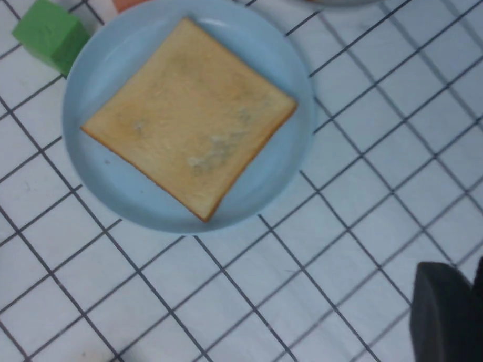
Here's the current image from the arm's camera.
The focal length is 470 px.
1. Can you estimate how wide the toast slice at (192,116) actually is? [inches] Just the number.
4.2
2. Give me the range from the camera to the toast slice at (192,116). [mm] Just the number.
345
